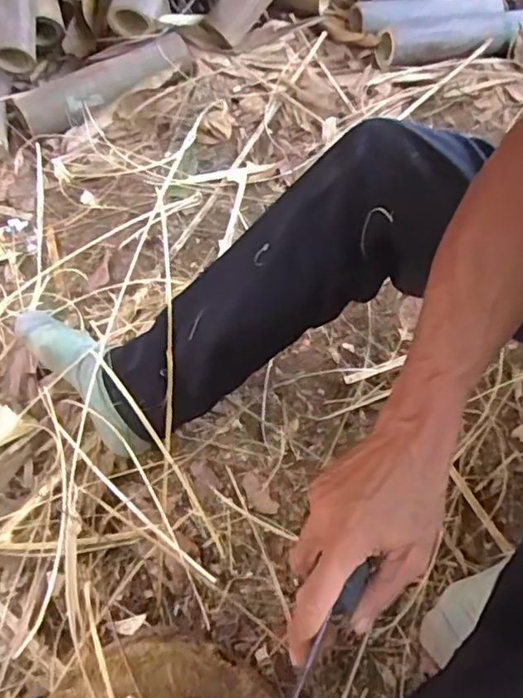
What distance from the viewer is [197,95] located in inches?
41.87

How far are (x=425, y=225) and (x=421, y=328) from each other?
0.451ft

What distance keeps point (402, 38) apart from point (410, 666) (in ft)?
3.399

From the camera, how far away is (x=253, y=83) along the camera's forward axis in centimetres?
109.5

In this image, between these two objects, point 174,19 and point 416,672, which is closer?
point 416,672

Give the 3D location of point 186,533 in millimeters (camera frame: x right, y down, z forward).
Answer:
(-93, 224, 727)

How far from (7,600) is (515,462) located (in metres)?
0.661

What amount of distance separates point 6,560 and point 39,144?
25.38 inches

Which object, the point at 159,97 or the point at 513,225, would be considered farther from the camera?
the point at 159,97

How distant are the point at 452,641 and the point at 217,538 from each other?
30.0cm

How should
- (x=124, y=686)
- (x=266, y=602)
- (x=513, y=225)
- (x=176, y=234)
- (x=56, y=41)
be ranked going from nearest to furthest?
1. (x=513, y=225)
2. (x=124, y=686)
3. (x=266, y=602)
4. (x=176, y=234)
5. (x=56, y=41)

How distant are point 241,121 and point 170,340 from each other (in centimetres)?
54.3

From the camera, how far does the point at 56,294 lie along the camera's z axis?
850 millimetres

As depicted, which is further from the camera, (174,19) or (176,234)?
(174,19)

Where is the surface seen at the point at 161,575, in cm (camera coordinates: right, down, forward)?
(-11.9, 26.7, 70.6)

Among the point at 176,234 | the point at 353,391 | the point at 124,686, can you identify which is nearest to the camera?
the point at 124,686

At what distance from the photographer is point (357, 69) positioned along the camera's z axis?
44.24 inches

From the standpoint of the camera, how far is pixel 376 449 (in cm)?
42.4

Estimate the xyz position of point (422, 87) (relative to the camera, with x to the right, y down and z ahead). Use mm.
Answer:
(295, -481, 1064)

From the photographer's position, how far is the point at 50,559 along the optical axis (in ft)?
2.294

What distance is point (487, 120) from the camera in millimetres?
1066

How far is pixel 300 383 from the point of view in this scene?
824 millimetres

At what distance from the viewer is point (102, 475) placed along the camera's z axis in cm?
73.8
